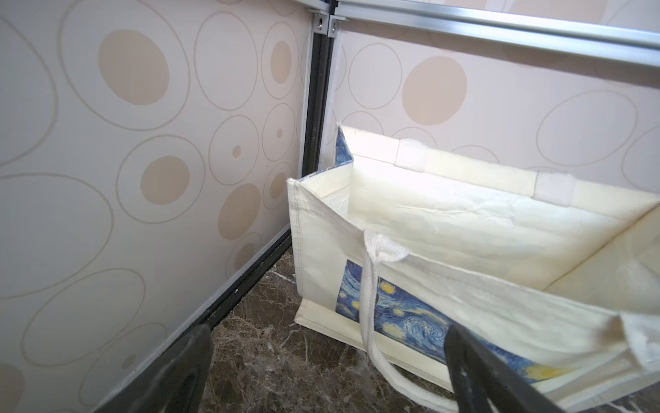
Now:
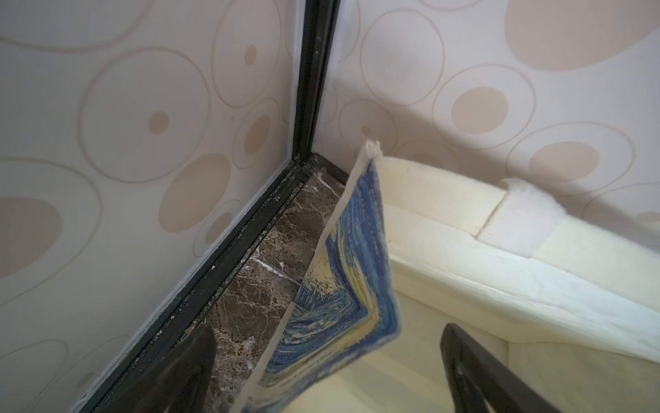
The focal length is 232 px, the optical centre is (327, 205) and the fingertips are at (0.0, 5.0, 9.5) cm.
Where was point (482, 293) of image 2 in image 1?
[422, 217]
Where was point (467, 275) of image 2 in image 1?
[405, 198]
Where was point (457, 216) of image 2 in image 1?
[383, 152]
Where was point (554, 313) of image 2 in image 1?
[463, 218]
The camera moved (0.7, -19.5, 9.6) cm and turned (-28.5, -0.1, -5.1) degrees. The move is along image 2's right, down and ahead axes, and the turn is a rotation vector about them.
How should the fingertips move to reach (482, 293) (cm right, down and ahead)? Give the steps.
In image 1: (422, 217)
Lens distortion: small
Without the rotation = (422, 217) rotated by (28.5, 0.1, 5.1) degrees = (436, 104)
Disparity in y = 104 - 293 = -189 px
Pixels from centre = 104 - 205 = -101 px
Depth = (focal length * move down - pixels from centre * move ahead) / disparity = (232 * (-19.5) - (-101) * 9.6) / (-189) = (-4524 - (-969.6)) / (-189) = -3554.4 / (-189) = 18.8 cm
Right of the camera ≈ 12.7 cm
Down from the camera ≈ 6.6 cm
From the fingertips = (right, down, depth) - fingertips = (12.7, 6.6, 18.8) - (0.0, 5.0, 9.5) = (12.7, 1.6, 9.3) cm
Is that point where the fingertips would close? no
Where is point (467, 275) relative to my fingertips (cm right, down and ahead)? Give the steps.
In image 1: (405, 198)
Lens distortion: small
Without the rotation = (405, 198) rotated by (28.5, 0.1, 5.1) degrees = (423, 79)
Disparity in y = 79 - 275 = -196 px
Pixels from centre = 79 - 205 = -126 px
Depth = (focal length * move down - pixels from centre * move ahead) / disparity = (232 * (-19.5) - (-126) * 9.6) / (-196) = (-4524 - (-1209.6)) / (-196) = -3314.4 / (-196) = 16.9 cm
Right of the camera ≈ 10.3 cm
Down from the camera ≈ 4.7 cm
From the fingertips = (right, down, depth) - fingertips = (10.3, 4.7, 16.9) - (0.0, 5.0, 9.5) = (10.3, -0.3, 7.4) cm
Is that point where the fingertips would close? no
